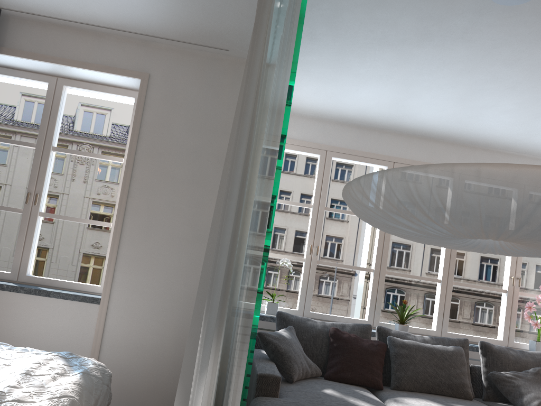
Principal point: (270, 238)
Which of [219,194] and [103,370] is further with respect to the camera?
[103,370]

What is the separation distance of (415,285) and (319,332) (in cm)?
5112

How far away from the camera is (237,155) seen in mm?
1797

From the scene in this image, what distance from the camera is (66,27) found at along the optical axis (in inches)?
139

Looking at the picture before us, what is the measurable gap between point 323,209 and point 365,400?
201 cm

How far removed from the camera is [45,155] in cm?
369

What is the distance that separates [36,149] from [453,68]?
320 centimetres

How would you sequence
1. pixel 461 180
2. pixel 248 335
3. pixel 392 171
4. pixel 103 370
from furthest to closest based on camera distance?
pixel 103 370, pixel 392 171, pixel 461 180, pixel 248 335

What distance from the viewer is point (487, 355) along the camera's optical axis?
3.97m

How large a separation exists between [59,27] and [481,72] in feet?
10.2

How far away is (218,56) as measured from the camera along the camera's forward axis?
363cm

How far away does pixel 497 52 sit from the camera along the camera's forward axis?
3.01 m

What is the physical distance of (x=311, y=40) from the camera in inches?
126

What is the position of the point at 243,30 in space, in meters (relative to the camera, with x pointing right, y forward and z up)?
(-0.19, 3.21, 1.42)

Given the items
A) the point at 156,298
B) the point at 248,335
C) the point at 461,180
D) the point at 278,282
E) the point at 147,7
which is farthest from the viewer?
the point at 278,282

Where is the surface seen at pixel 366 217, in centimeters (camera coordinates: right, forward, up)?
(48, 230, 10)

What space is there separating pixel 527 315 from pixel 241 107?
4.02 m

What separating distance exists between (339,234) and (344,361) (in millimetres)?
55695

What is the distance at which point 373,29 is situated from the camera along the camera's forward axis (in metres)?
2.96

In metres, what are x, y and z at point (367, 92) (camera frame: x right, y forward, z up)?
(0.81, 3.90, 1.21)

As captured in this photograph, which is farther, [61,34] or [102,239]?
[102,239]

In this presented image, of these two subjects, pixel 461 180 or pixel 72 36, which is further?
pixel 72 36

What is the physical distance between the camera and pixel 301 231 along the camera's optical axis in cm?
6030
